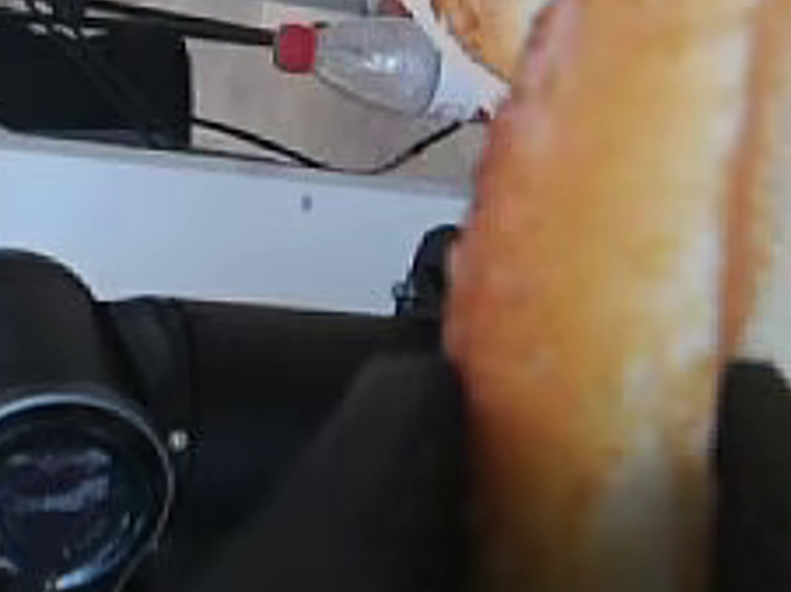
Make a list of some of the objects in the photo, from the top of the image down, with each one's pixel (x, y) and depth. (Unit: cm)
1. red round object: [295, 47]; 117.0 cm
2. clear plastic bottle: [390, 64]; 117.3 cm

